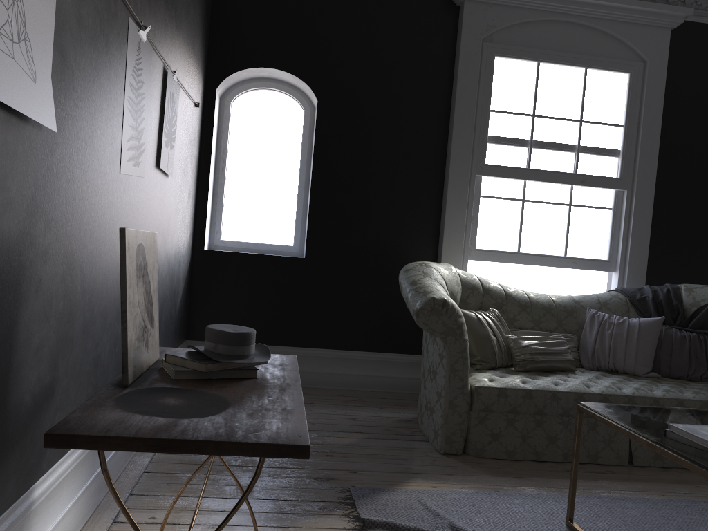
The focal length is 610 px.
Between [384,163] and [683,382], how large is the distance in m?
2.79

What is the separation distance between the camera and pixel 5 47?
1.51 metres

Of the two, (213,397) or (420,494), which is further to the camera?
(420,494)

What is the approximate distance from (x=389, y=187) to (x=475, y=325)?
1575 mm

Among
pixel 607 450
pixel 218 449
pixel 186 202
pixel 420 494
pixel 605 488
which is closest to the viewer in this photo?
pixel 218 449

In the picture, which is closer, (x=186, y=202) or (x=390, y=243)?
(x=186, y=202)

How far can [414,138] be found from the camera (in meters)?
5.20

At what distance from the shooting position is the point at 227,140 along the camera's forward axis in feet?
17.4

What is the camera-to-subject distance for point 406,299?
3.82m

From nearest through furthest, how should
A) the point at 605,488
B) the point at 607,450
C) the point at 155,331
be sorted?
the point at 155,331, the point at 605,488, the point at 607,450

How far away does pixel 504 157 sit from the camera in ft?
17.1

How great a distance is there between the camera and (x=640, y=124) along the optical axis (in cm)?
532

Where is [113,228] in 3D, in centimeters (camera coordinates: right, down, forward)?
(-103, -21, 262)

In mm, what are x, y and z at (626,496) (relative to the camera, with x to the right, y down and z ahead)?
(1418, 1141, 3194)

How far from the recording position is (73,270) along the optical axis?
2149 mm

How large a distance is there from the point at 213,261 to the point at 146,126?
2095mm

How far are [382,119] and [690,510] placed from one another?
3565 millimetres

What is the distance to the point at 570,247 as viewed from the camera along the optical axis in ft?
17.6

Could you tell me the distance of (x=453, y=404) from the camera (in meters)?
3.62

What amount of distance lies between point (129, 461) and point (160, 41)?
2.18 meters

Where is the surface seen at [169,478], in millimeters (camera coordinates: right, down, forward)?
(-884, 958, 2930)

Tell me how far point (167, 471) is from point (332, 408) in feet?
5.51
